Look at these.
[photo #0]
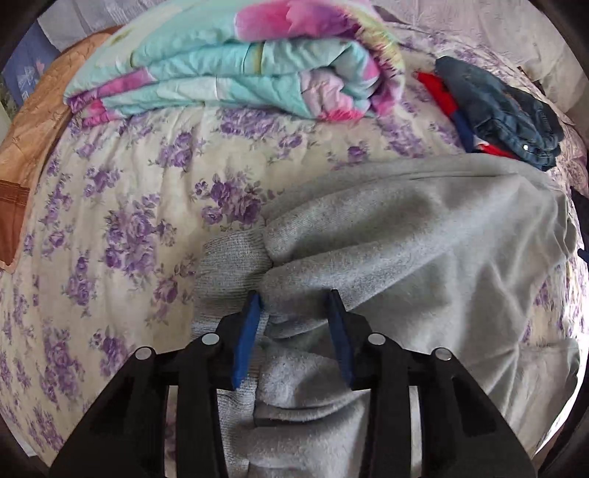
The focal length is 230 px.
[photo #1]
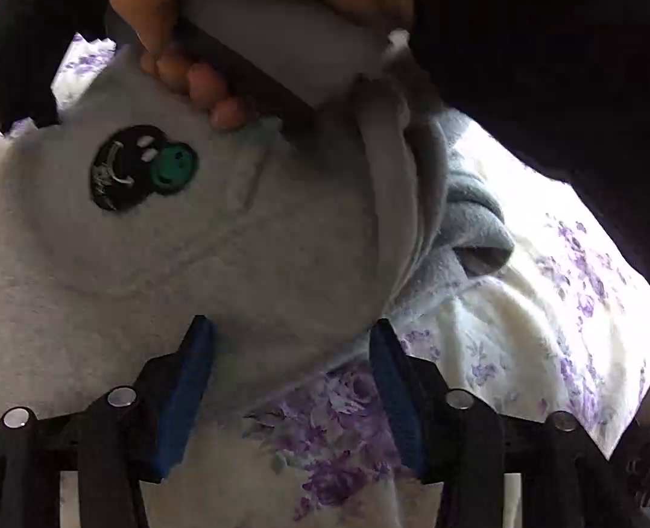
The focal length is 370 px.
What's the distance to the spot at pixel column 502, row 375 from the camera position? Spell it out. fourteen centimetres
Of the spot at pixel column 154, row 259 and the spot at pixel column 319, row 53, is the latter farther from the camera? no
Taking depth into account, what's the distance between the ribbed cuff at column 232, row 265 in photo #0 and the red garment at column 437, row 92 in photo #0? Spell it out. thirty-nine centimetres
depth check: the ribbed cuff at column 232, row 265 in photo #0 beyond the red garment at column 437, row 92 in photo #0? no
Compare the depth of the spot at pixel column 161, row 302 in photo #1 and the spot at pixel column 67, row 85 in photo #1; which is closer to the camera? the spot at pixel column 161, row 302 in photo #1
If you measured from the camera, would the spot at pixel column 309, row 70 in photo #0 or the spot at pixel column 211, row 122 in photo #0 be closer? the spot at pixel column 309, row 70 in photo #0
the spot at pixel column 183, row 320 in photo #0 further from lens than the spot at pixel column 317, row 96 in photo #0 no
